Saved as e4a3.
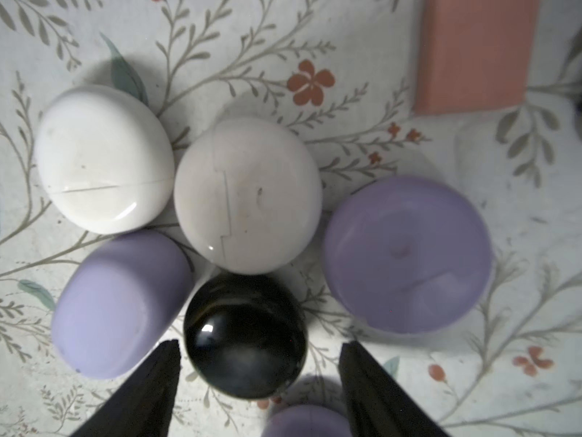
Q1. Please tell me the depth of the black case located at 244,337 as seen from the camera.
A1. 8.7 cm

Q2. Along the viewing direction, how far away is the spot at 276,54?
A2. 8.3 cm

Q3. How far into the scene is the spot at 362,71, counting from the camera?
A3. 8.3 cm

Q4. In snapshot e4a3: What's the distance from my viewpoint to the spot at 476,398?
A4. 11.0 cm

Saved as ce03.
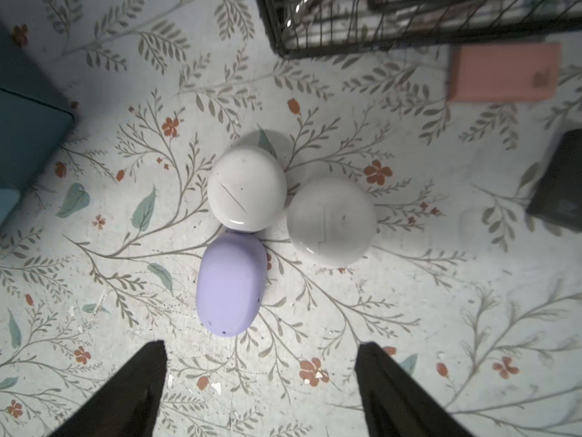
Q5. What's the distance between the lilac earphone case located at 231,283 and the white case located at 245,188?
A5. 5.1 cm

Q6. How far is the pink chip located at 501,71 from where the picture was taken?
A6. 14.0 cm

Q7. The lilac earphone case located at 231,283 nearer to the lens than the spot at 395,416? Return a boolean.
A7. false

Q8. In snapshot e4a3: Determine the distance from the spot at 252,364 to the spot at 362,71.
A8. 10.2 cm

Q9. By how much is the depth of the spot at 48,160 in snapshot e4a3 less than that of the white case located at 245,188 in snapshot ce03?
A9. 7.0 cm

